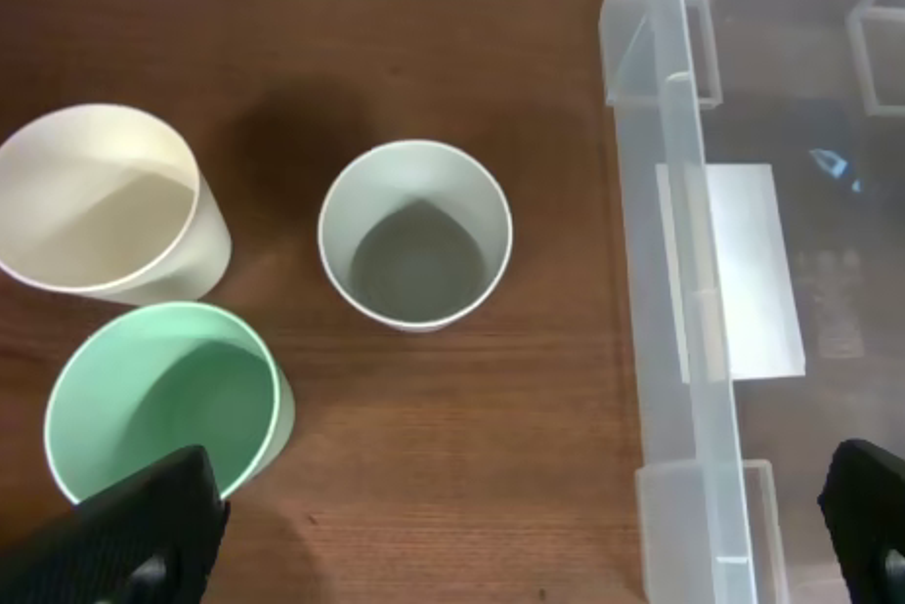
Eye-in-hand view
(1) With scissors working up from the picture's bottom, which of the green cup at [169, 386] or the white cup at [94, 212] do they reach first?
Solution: The green cup.
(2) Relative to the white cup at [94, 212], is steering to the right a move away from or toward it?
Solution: Away from.
